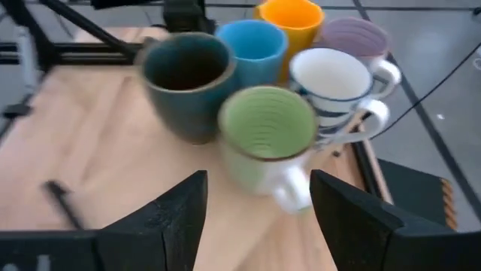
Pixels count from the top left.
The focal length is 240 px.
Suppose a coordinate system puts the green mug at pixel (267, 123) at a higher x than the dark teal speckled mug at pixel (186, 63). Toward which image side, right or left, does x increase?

Right.

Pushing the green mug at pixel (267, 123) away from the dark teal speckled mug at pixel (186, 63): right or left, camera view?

Right.

